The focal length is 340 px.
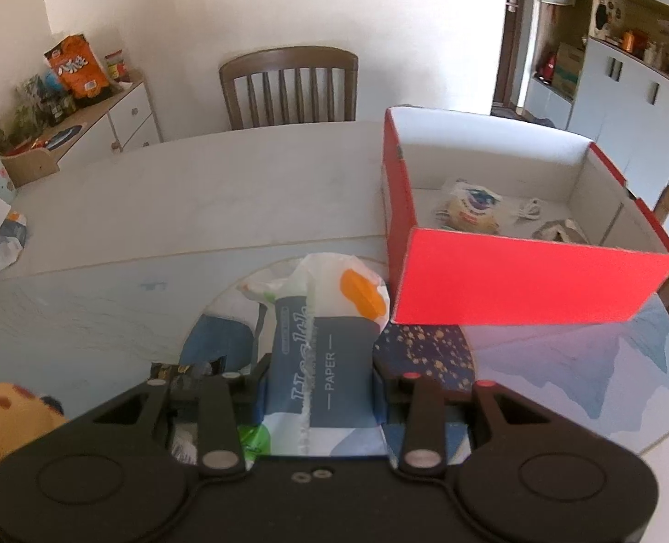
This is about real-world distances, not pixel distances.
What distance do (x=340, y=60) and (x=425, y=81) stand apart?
333 millimetres

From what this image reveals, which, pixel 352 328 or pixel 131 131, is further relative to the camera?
pixel 131 131

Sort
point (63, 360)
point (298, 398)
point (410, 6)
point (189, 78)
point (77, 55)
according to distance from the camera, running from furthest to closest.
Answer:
point (189, 78) → point (410, 6) → point (77, 55) → point (63, 360) → point (298, 398)

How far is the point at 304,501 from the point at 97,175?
64.2 centimetres

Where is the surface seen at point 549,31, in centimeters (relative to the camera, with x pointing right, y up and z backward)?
(172.0, 191.8, -181.9)

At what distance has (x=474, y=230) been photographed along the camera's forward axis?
32.3 centimetres

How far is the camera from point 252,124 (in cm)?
109.2

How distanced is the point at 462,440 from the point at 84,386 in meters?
0.32

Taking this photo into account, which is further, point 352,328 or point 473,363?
point 473,363

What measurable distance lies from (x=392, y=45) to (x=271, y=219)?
95.1 cm

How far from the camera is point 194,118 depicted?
1090mm

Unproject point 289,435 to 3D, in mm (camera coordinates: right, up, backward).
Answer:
(-14, -51, -98)

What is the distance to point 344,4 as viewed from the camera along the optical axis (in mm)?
847

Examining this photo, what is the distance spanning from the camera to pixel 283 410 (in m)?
0.10

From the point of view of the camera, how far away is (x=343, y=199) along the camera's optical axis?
0.40 meters

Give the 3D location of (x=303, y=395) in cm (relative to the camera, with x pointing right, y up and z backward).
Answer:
(-1.0, -4.0, -10.7)

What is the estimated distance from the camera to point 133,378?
9.83 inches

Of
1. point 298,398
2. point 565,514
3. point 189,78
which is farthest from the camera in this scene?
point 189,78

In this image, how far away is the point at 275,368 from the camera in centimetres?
11.2

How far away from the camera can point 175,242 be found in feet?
1.19

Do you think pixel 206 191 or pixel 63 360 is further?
pixel 206 191

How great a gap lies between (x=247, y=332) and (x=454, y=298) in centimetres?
17.1

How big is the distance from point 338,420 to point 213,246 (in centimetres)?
29.3
